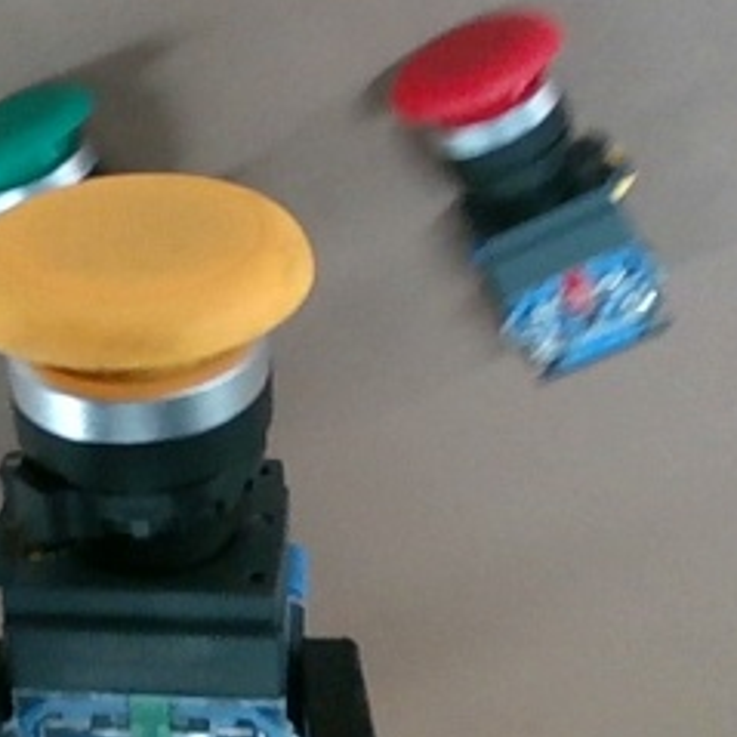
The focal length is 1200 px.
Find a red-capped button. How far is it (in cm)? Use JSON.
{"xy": [479, 69], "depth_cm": 25.4}
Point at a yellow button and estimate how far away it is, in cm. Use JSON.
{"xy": [121, 275], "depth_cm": 12.6}
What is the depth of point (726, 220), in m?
0.29
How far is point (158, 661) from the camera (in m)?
0.14
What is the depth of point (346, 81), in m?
0.28
